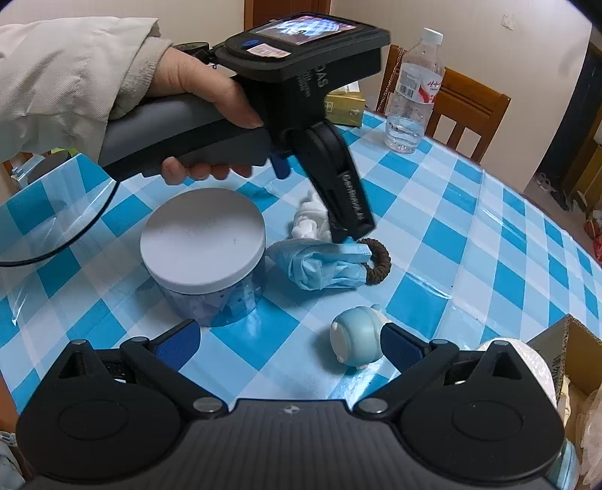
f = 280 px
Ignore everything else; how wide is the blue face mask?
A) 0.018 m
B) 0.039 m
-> B)
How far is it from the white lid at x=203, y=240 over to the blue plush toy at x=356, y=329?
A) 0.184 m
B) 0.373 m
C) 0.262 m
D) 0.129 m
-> D)
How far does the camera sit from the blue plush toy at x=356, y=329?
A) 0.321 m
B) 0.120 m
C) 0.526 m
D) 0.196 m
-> D)
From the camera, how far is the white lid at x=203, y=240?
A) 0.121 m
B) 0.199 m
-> B)
